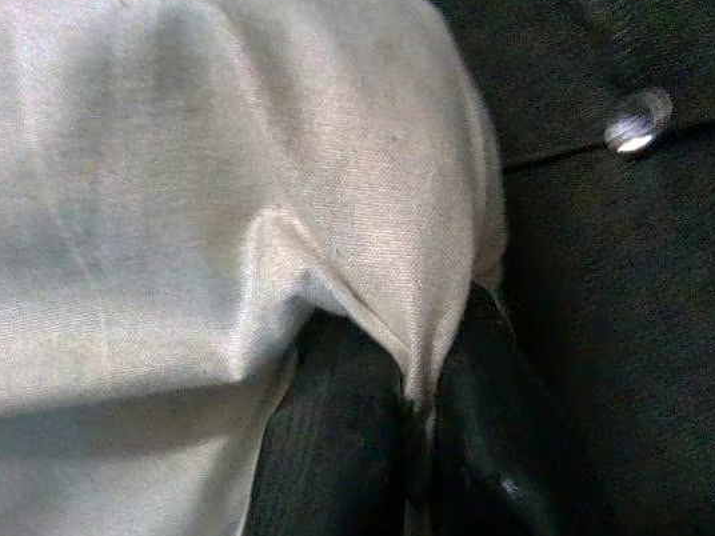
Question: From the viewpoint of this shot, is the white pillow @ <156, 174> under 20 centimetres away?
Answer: yep

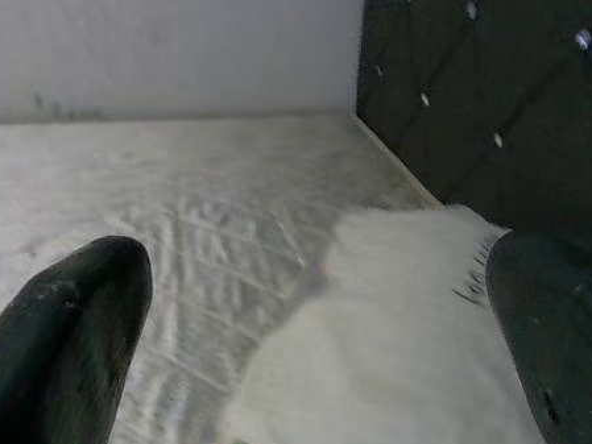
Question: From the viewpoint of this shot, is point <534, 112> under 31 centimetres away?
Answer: nope

